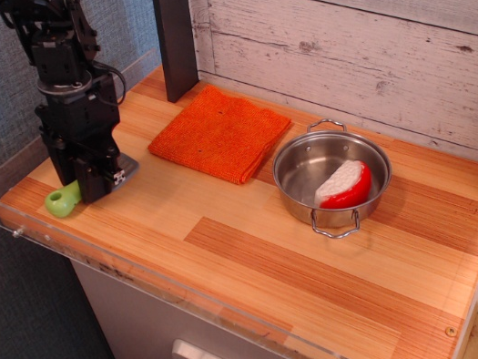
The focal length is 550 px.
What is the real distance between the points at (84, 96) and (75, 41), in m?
0.04
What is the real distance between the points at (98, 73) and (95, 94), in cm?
1.9
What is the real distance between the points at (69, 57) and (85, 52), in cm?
1.2
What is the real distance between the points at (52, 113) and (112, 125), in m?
0.05
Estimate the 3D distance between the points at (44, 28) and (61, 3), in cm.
2.8
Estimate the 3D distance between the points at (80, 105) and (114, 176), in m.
0.06
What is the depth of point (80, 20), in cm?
39.2
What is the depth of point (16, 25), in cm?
38.3
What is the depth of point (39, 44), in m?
0.39
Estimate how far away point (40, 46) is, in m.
0.39
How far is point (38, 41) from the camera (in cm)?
39.6
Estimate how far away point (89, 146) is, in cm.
43.5
